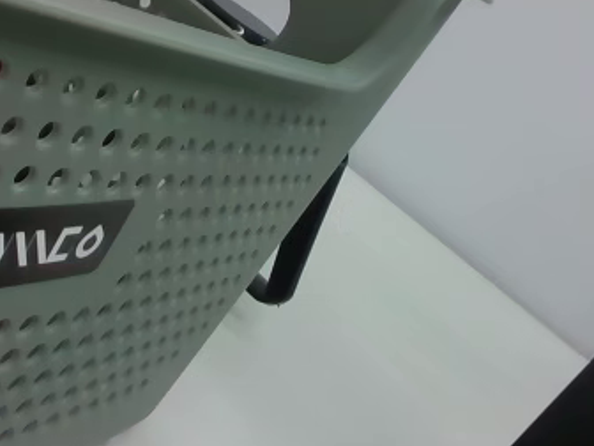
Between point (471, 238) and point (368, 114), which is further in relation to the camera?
point (471, 238)

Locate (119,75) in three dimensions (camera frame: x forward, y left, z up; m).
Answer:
(0.210, 0.035, 0.029)

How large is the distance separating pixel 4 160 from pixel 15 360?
0.235 feet

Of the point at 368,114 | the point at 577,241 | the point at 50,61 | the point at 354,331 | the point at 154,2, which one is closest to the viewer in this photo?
the point at 50,61

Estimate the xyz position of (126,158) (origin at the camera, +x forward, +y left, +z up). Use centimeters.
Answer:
(23.2, 3.7, 1.4)

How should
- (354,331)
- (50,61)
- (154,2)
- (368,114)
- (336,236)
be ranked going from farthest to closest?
1. (336,236)
2. (354,331)
3. (154,2)
4. (368,114)
5. (50,61)

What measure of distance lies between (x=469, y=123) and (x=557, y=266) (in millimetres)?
145

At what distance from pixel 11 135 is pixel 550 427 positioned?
0.15 meters

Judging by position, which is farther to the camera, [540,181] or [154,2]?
[540,181]

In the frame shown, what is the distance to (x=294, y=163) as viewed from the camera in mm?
317

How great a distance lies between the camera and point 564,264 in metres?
0.92

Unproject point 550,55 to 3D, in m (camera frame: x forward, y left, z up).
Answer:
(0.921, -0.209, 0.138)

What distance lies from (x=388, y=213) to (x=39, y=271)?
704 millimetres

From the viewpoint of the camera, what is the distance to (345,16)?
389mm

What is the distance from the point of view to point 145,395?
36.0 centimetres

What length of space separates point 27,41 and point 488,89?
79.3 cm

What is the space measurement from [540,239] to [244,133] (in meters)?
0.69

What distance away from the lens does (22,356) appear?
25.4 centimetres

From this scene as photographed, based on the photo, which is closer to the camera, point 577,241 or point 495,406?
point 495,406

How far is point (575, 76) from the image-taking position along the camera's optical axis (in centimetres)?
91.3

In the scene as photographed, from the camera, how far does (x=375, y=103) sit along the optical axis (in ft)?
1.11

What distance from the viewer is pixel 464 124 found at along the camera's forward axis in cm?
95.5

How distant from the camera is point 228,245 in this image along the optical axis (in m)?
0.32
